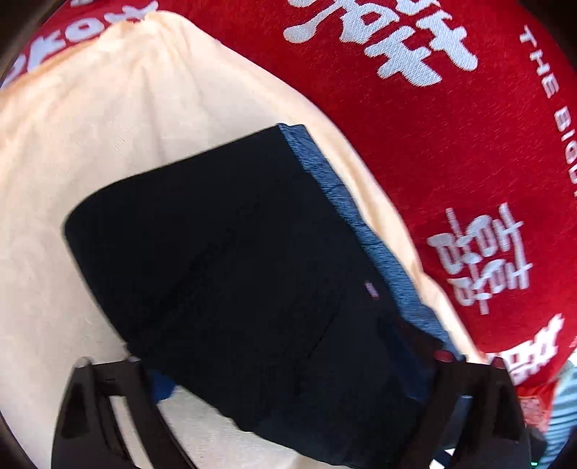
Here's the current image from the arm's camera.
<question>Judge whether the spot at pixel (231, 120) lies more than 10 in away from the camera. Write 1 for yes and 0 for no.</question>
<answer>0</answer>
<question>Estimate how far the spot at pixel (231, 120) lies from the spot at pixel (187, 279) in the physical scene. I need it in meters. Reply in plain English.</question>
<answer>A straight line from the spot at pixel (187, 279) to the spot at pixel (231, 120) would be 0.131 m long.</answer>
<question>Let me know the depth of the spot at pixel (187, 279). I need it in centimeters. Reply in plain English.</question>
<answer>The camera sees the spot at pixel (187, 279) at a depth of 10.3 cm.</answer>
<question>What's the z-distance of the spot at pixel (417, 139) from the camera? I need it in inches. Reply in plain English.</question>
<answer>The camera is separated from the spot at pixel (417, 139) by 7.1 in.</answer>
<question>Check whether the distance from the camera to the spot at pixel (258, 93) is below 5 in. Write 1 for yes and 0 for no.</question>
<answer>0</answer>
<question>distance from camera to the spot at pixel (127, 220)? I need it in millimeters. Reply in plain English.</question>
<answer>The spot at pixel (127, 220) is at a depth of 97 mm.</answer>
